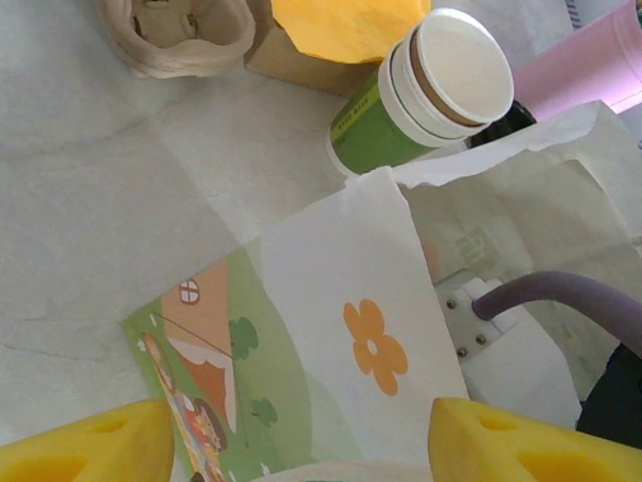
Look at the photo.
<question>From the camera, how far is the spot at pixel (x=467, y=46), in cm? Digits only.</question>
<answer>35.6</answer>
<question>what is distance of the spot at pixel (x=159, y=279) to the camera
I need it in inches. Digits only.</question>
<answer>13.4</answer>
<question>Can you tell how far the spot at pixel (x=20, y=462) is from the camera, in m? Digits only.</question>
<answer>0.067</answer>
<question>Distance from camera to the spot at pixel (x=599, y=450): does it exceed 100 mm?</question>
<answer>No.</answer>
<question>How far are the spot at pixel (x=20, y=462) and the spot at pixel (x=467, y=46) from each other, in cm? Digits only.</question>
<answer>36.5</answer>
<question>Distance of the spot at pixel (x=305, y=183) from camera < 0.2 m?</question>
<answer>No.</answer>
